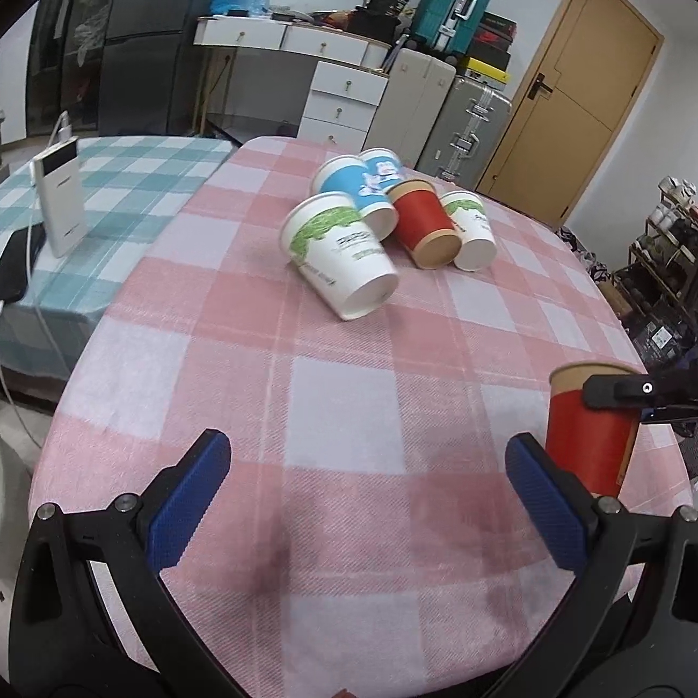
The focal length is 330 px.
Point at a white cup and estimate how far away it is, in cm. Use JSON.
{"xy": [335, 251], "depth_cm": 23.1}
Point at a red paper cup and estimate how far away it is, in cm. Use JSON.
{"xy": [591, 444], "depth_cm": 14.6}
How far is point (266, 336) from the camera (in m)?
0.228
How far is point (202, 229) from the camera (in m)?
0.282
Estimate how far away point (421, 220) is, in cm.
32.4
